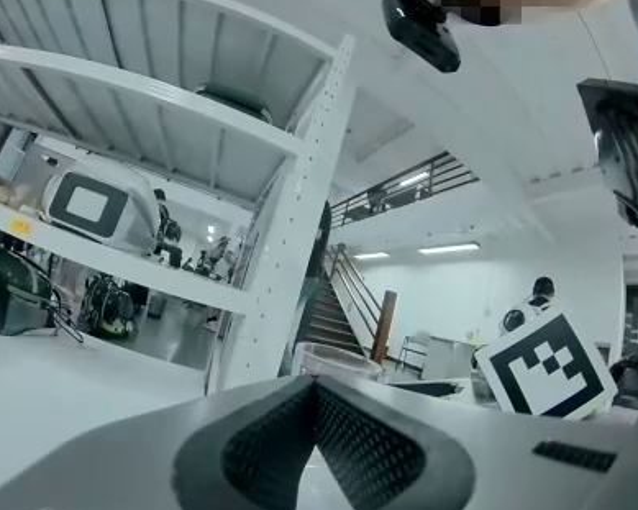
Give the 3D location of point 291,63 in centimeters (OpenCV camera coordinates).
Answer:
(-10.0, -72.2, 79.1)

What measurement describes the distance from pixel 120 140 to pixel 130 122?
0.203m

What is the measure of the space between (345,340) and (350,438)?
400.9cm

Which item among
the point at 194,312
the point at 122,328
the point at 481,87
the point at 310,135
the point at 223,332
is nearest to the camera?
the point at 310,135

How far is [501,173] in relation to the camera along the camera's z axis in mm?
2137

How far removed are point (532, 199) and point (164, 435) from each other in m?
3.272

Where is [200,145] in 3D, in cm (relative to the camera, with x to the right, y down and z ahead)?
(-39.4, -37.1, 74.1)

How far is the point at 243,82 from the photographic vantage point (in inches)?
36.63

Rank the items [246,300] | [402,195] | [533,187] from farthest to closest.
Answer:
[402,195] > [533,187] > [246,300]

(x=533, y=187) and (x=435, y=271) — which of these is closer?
(x=533, y=187)

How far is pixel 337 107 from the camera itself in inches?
48.89

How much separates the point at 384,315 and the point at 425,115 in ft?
9.451

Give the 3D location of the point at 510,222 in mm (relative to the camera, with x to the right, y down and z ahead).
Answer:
(2900, -500, 3209)

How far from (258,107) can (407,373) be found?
445.0 centimetres

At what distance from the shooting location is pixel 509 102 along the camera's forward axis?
1518 mm

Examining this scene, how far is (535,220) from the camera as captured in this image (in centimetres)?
252.7

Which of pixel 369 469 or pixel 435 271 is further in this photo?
pixel 435 271

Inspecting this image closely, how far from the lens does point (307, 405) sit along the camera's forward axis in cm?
9.6

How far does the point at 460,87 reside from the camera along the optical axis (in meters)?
1.580

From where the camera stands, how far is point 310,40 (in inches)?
26.40

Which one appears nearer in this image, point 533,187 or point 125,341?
point 125,341

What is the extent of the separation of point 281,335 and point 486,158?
2495 millimetres

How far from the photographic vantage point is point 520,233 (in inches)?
132.10
